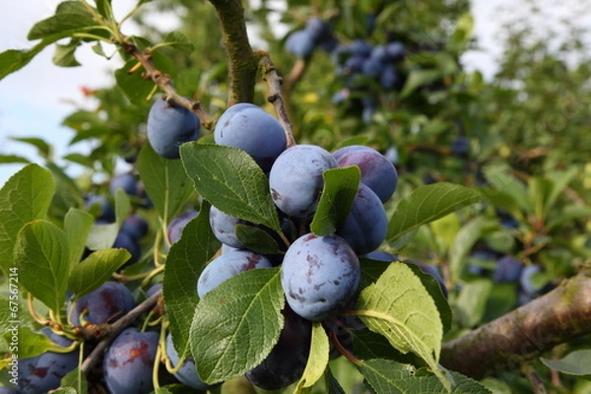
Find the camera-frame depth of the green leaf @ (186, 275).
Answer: around 14.9in
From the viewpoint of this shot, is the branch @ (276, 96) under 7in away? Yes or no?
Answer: no
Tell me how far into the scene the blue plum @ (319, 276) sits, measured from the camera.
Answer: around 13.1in
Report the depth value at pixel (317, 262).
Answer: around 13.2in
